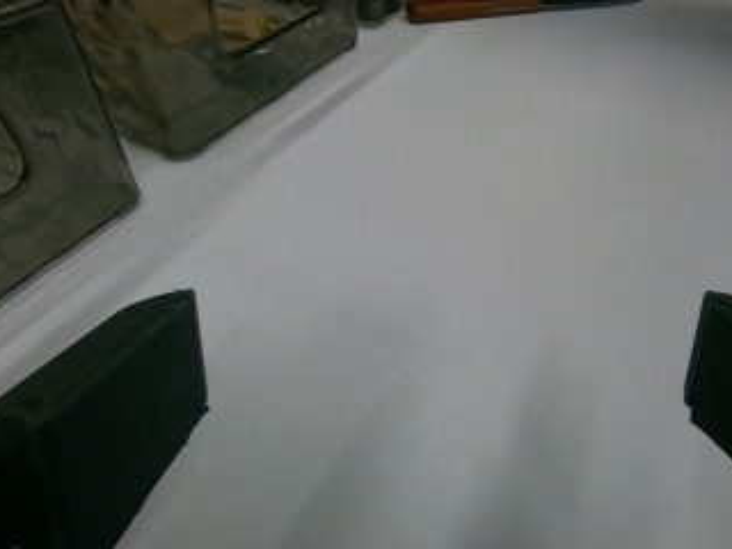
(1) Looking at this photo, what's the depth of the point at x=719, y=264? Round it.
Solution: Approximately 18 centimeters.
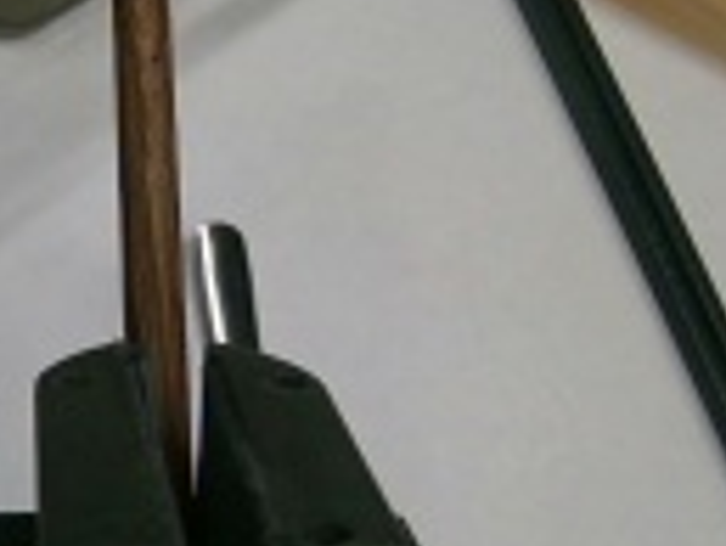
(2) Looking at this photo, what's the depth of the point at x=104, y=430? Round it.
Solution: Approximately 9 centimeters.
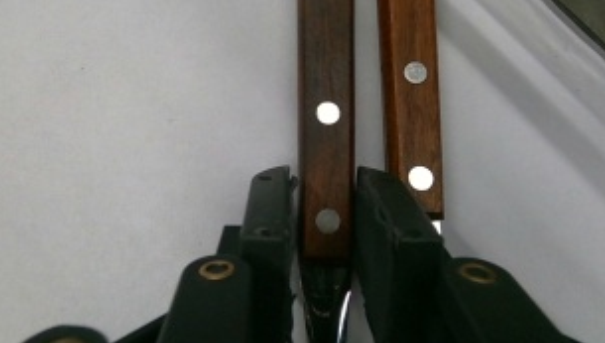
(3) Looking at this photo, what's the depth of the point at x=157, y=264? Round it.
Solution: Approximately 10 centimeters.
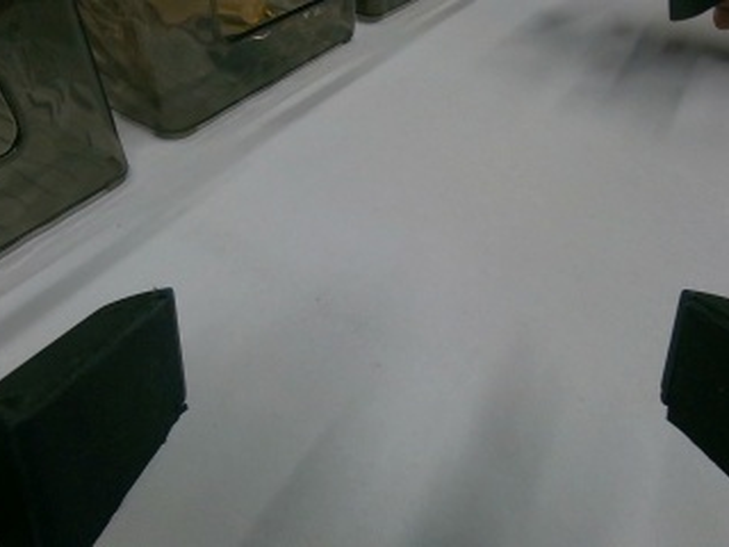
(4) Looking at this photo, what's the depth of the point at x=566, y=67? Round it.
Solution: Approximately 31 centimeters.
